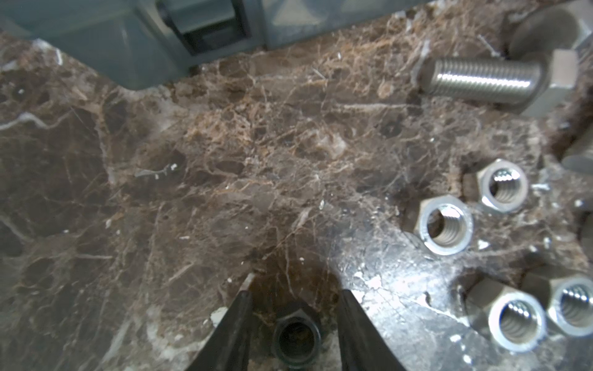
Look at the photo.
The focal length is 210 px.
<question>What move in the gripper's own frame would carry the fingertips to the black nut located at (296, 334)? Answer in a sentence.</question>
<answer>For the jaws to reach the black nut located at (296, 334), they need to travel 0.0 in right, 0.6 in down and 0.2 in back.</answer>
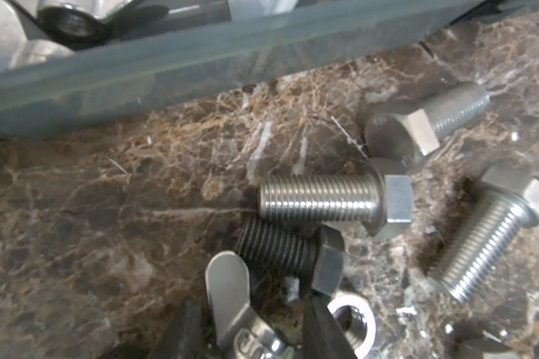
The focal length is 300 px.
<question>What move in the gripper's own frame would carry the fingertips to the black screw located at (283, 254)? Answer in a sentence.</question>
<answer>For the jaws to reach the black screw located at (283, 254), they need to travel 0.4 in right, 0.6 in up and 0.4 in forward.</answer>
